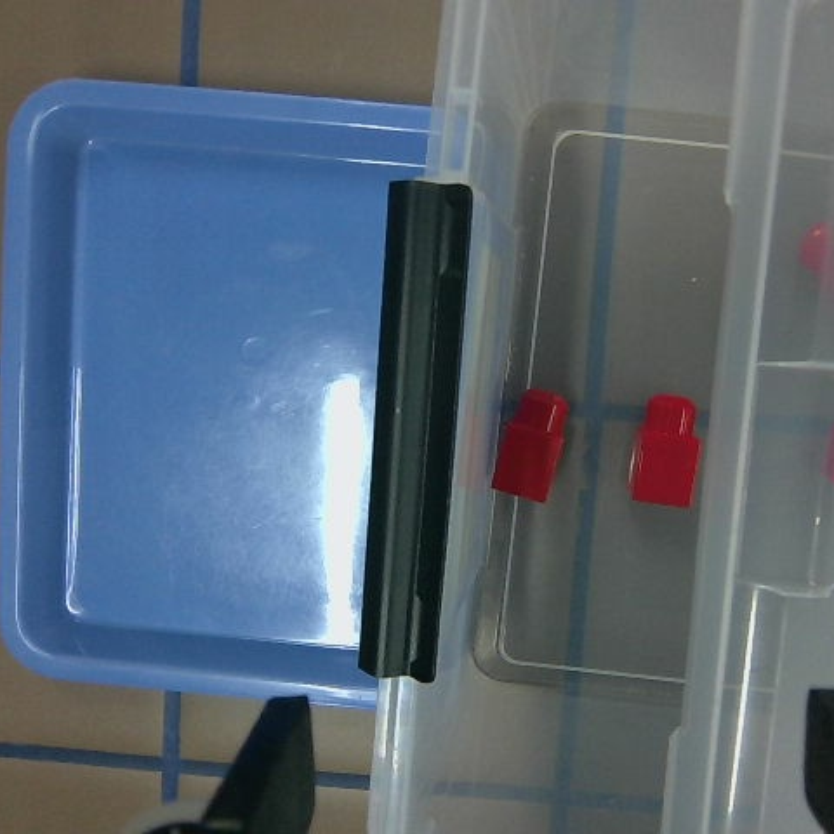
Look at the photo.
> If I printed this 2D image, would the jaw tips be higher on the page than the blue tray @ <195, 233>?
no
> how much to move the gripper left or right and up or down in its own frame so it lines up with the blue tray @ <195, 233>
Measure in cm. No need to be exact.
18 centimeters to the left; 13 centimeters up
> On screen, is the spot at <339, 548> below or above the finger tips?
above
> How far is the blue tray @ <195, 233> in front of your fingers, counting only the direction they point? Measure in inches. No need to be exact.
around 12 inches
